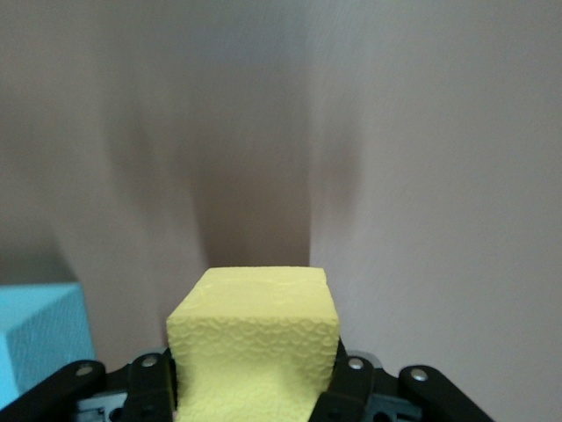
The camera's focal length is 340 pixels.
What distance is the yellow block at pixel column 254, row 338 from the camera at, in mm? 116mm
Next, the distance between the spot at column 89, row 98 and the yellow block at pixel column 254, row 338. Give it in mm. 169mm
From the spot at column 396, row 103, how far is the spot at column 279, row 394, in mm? 157mm
